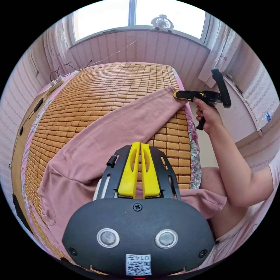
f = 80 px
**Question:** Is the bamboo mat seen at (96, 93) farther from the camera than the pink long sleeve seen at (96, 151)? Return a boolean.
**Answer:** true

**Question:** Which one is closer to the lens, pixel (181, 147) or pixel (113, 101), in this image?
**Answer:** pixel (181, 147)

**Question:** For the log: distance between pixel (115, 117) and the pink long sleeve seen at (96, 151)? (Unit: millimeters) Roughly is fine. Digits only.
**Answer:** 114

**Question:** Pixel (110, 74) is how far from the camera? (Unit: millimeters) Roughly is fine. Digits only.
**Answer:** 411

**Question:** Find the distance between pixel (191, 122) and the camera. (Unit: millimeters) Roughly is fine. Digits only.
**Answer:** 298

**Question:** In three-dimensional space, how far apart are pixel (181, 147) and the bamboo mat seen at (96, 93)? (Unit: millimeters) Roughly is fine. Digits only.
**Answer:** 458

